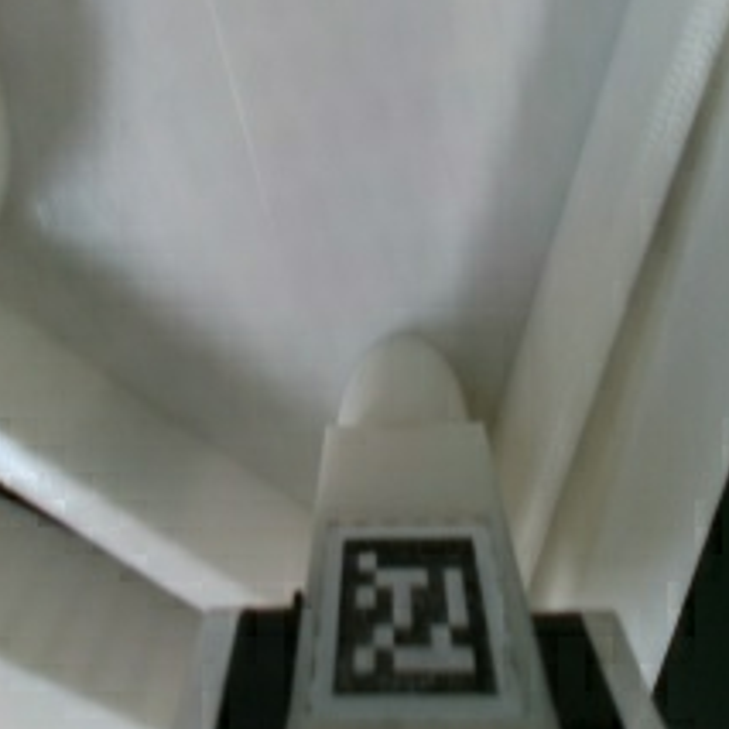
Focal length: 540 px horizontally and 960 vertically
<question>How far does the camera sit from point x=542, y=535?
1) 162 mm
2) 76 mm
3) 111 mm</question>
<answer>3</answer>
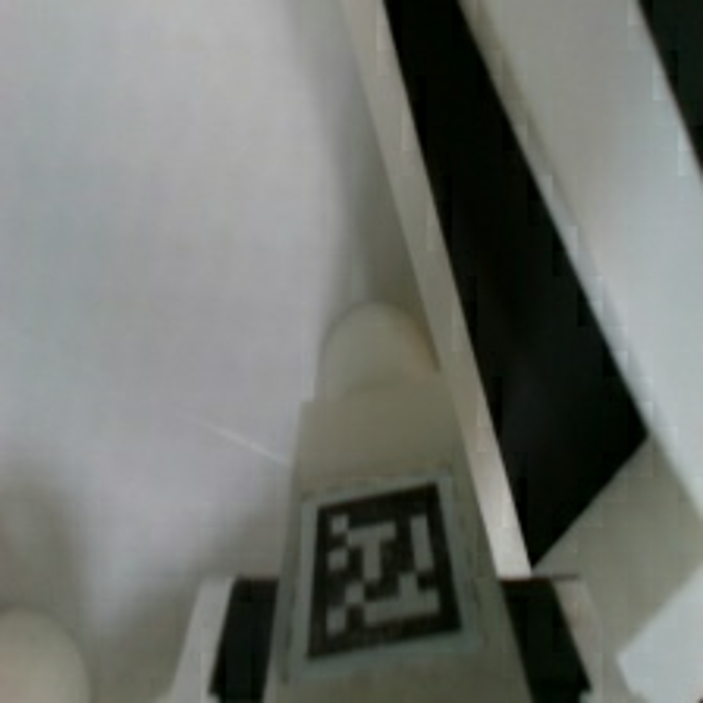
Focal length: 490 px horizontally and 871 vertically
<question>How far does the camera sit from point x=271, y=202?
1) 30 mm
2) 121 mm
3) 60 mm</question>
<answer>2</answer>
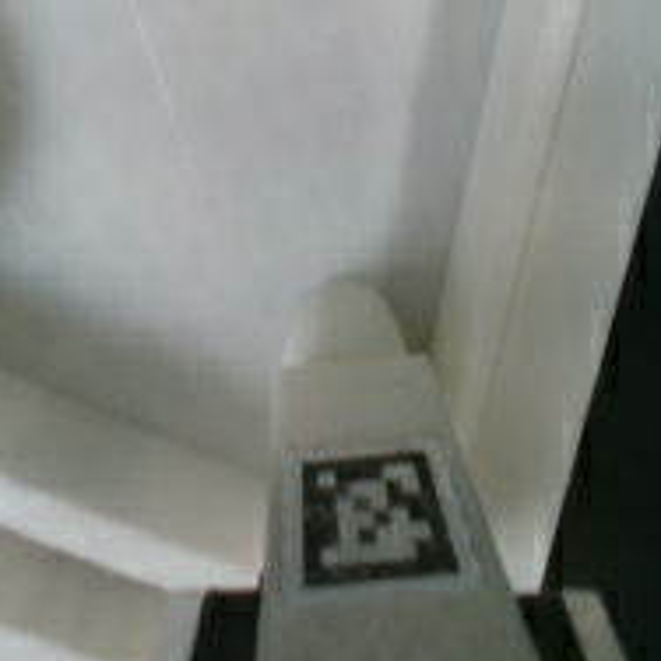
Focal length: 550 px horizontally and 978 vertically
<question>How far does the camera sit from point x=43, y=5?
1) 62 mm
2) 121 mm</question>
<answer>2</answer>
